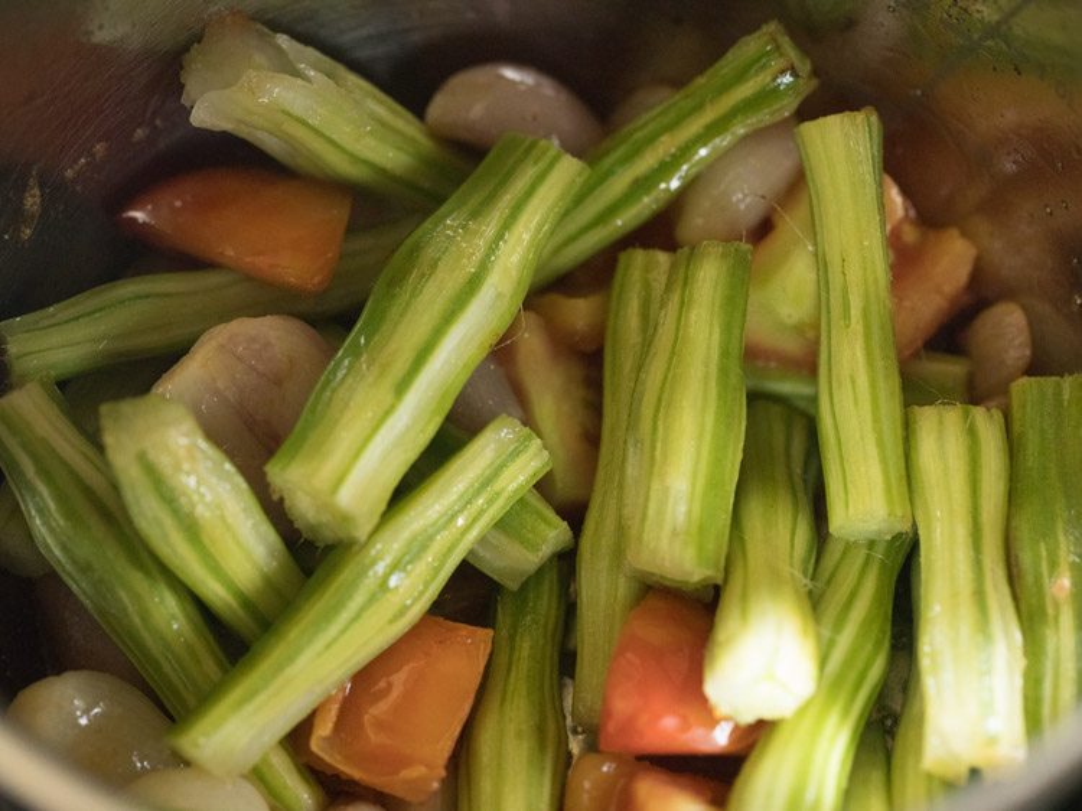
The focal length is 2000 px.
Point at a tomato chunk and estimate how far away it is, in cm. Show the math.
Location: (248, 221)
Endpoints: (124, 207), (344, 235)
Span in pixels = sqrt((344 - 124)^2 + (235 - 207)^2) = 222 px
Actual span: about 3.8 cm
Depth = focal length * actual span / span in pixels = 2000 * 3.8 / 222 = 34.2 cm
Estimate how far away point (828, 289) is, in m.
0.322
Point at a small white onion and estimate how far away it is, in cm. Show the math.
Location: (250, 391)
Endpoints: (253, 319), (276, 527)
Span in pixels = sqrt((276 - 253)^2 + (527 - 319)^2) = 209 px
Actual span: about 3.3 cm
Depth = focal length * actual span / span in pixels = 2000 * 3.3 / 209 = 31.6 cm
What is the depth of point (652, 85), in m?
0.365
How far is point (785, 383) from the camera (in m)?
0.332
